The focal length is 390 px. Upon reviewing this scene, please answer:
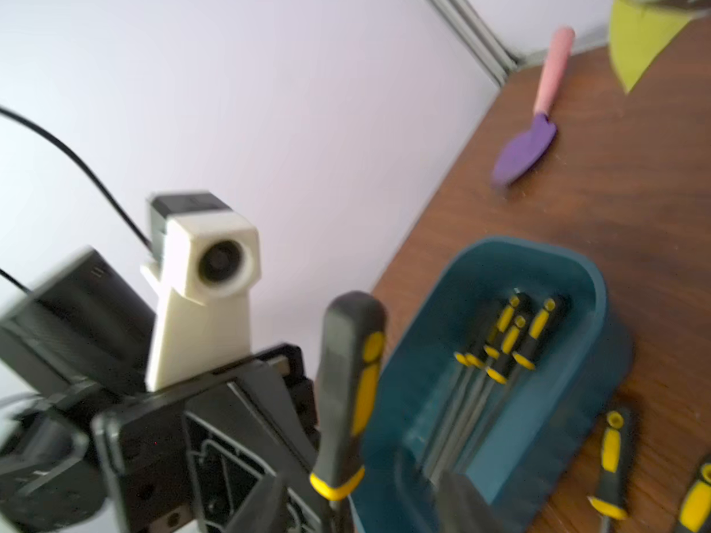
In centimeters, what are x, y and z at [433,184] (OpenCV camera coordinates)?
(13.7, -13.4, 69.2)

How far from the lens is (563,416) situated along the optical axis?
233 millimetres

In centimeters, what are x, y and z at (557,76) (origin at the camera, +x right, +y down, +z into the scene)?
(25.3, -22.3, 50.5)

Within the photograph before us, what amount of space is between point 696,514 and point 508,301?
0.19m

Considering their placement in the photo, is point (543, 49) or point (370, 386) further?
point (543, 49)

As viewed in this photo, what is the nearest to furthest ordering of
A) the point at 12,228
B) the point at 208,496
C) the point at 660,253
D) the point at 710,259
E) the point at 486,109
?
the point at 208,496
the point at 710,259
the point at 660,253
the point at 12,228
the point at 486,109

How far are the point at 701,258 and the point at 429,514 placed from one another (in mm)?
276

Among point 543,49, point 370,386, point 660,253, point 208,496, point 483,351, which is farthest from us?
point 543,49

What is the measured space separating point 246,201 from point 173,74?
0.19 meters

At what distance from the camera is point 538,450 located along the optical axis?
0.752ft

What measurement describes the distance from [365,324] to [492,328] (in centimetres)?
30.2

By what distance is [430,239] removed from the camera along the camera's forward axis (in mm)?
588

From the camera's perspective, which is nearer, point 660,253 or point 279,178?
point 660,253

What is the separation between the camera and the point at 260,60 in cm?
56.9

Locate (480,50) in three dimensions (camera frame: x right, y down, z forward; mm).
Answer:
(203, -329, 651)

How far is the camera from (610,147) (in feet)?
1.29

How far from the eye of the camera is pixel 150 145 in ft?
1.77

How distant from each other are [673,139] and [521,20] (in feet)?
1.04

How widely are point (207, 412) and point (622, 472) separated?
24.7 cm

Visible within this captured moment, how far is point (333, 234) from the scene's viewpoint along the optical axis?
653 millimetres

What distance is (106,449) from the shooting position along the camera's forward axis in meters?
0.15

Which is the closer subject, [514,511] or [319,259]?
[514,511]

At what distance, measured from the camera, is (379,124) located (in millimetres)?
644
